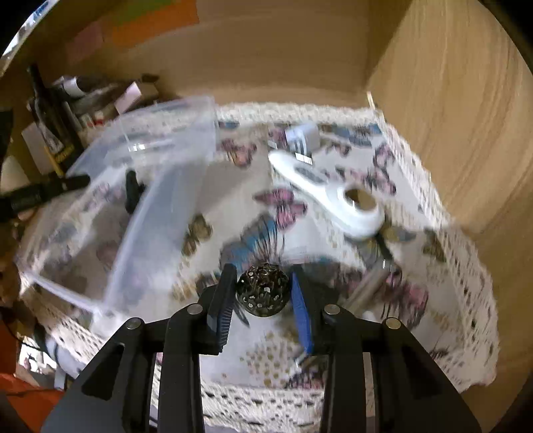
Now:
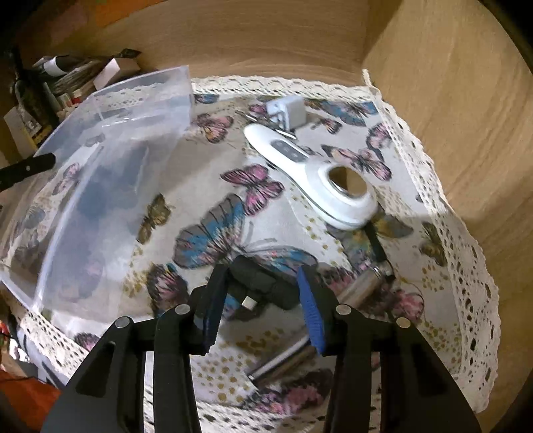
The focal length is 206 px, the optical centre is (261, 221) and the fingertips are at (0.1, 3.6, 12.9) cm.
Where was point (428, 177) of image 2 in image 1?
[427, 189]
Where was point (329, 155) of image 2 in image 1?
[343, 175]
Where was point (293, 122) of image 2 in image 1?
[310, 147]
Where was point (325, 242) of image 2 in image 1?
[345, 249]
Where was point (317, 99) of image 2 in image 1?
[328, 124]
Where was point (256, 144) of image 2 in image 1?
[280, 169]
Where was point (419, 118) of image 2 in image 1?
[418, 135]
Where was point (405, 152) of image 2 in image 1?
[407, 168]
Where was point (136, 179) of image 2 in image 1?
[171, 199]
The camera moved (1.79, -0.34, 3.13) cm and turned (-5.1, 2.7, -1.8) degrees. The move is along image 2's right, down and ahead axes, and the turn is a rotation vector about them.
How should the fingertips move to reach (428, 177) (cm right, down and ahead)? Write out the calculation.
In image 1: (427, 189)
Lens distortion: too large to triangulate
Estimated depth ~ 14.3 cm
Right of the camera ~ 15.8 cm
Down from the camera ~ -4.1 cm
Offset = (right, down, depth) - fingertips = (15.8, -4.1, 14.3) - (0.1, 3.6, 12.9) = (15.7, -7.7, 1.4) cm
Between the fingers? no
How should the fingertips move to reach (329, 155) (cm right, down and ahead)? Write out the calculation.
In image 1: (343, 175)
Lens distortion: small
Corrected for the turn = (343, 175) rotated by (5.1, -2.7, 1.8) degrees = (335, 159)
Disparity in x = 335 - 329 = 6 px, too small to triangulate
Estimated depth ~ 19.5 cm
Right of the camera ~ 7.0 cm
Down from the camera ~ -6.7 cm
Offset = (right, down, depth) - fingertips = (7.0, -6.7, 19.5) - (0.1, 3.6, 12.9) = (6.9, -10.3, 6.6) cm
Between the fingers? no
